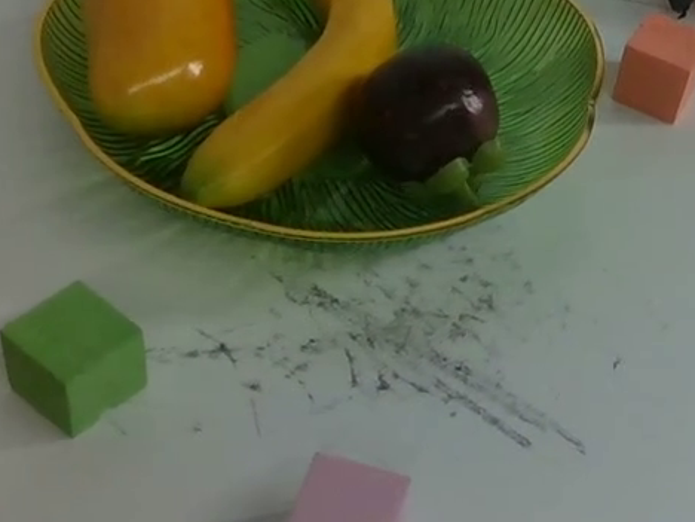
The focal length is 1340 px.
distance from the surface at 575,324 to the surface at 95,286 is roughly 19 cm
From the viewpoint of this photo, the surface at 95,286 is 54 cm away.
The camera sees the surface at 431,351 at a depth of 53 cm.
Looking through the camera, the surface at 542,101 is about 60 cm away.
The estimated depth of the surface at 575,324 from the camera is 54 cm.
Between the surface at 382,277 and the surface at 431,351, the distance is 4 cm.
The real-world distance between the surface at 263,177 and the surface at 170,195 is approximately 4 cm.
